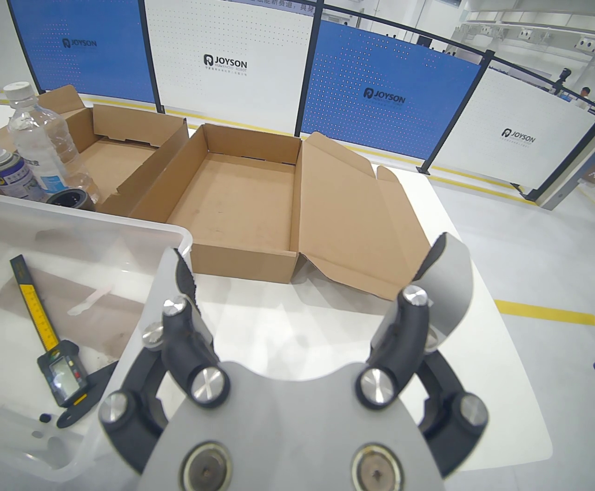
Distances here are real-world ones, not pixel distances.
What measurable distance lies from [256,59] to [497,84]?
2143 millimetres

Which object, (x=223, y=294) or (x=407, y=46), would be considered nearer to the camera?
(x=223, y=294)

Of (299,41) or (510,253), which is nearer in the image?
(510,253)

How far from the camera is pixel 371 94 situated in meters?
2.026

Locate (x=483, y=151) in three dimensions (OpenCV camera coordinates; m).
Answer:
(1.971, -0.901, 2.257)

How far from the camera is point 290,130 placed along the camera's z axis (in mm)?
2359

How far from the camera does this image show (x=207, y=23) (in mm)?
1751

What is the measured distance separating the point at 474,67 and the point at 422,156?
0.865 m

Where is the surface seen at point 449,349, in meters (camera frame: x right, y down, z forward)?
(0.205, 0.152, 0.289)

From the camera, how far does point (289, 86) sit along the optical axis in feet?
6.743

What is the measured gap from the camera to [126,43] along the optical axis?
6.125ft

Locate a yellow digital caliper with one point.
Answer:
[44,335]

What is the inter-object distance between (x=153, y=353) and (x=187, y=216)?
1.072 feet

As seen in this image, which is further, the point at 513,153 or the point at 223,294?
the point at 513,153

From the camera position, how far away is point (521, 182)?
2430 mm

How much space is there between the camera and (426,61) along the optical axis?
5.865ft

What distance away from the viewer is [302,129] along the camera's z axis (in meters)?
2.341

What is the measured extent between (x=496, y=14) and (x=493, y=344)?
12.063ft
